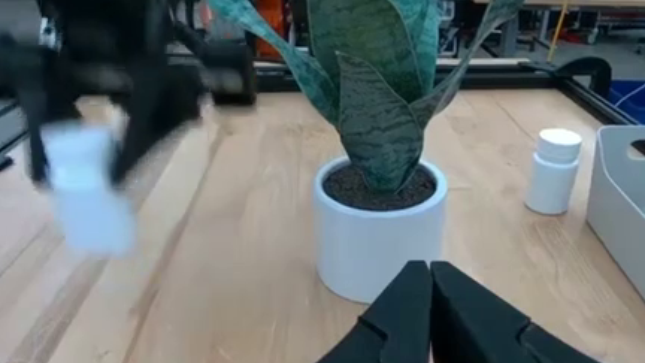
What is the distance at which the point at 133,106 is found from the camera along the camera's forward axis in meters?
0.303

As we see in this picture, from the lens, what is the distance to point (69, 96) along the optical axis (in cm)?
33.4

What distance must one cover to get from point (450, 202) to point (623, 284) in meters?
0.163

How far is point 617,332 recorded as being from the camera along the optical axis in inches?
11.50

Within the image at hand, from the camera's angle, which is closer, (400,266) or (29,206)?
(400,266)

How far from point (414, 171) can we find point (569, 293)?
14.6 cm

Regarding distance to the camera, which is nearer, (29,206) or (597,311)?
(597,311)

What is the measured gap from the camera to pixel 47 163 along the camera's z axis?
0.297 m

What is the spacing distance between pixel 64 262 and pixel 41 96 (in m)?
0.146

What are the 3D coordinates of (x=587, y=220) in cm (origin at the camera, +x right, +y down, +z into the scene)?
(23.8, 3.5, 40.6)

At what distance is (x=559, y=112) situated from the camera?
0.641 metres

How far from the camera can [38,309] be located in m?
0.348

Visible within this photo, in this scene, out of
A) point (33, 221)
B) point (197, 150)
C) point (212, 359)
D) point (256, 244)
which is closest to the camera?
point (212, 359)

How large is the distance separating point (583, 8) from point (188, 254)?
2278 mm

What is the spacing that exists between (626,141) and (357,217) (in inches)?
10.43

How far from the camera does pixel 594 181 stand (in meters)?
0.378

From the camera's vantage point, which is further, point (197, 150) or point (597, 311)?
point (197, 150)

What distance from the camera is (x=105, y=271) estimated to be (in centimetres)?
38.2

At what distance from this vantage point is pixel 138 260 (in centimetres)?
39.2

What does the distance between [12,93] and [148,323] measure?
0.169m

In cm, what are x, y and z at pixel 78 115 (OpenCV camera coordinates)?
(-15.9, -4.3, 33.7)

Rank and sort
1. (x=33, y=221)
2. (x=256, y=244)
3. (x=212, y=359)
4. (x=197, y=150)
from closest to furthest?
(x=212, y=359), (x=256, y=244), (x=33, y=221), (x=197, y=150)

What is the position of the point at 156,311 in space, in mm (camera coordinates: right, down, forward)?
(-112, 89, 339)
